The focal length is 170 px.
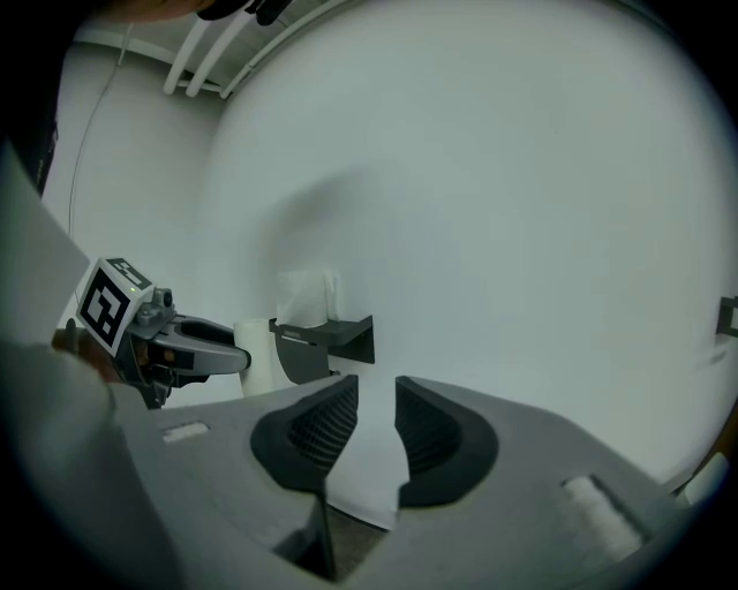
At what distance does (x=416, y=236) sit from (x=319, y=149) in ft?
1.01

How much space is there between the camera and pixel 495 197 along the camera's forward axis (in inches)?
8.15

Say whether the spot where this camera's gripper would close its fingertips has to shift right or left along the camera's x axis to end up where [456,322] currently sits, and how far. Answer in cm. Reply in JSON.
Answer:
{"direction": "right", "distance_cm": 13.8}

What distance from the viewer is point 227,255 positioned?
0.52 metres

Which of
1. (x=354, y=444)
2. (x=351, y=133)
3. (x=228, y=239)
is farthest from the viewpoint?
(x=228, y=239)

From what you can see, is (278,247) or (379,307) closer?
(379,307)

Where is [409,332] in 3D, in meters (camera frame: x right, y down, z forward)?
(0.065, 0.070, 0.283)

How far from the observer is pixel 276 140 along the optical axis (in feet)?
1.25

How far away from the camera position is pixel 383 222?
0.28 metres

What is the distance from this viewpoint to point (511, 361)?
216mm

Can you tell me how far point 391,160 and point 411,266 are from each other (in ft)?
0.64

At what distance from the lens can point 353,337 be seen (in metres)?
0.25

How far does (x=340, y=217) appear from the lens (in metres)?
0.32

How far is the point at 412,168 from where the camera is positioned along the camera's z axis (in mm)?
252

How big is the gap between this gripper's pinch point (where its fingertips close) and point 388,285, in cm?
19.8

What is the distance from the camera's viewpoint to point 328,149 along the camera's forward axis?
0.31 meters

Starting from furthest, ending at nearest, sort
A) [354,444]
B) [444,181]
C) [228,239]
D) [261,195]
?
1. [228,239]
2. [261,195]
3. [354,444]
4. [444,181]

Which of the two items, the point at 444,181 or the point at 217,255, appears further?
the point at 217,255

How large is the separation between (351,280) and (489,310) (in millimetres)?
236

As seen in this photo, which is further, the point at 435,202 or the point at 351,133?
the point at 351,133

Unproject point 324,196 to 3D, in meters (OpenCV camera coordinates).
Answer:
(-0.096, -0.194, 0.326)

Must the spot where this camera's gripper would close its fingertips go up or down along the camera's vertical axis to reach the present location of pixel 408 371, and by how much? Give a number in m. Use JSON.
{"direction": "down", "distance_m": 0.092}

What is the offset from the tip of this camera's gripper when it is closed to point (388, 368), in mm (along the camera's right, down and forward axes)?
(38, 91, 198)

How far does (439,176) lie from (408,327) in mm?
252

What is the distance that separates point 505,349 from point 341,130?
0.52m

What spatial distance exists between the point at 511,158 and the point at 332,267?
0.36 meters

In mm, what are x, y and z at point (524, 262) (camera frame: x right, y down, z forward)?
(219, -41, 200)
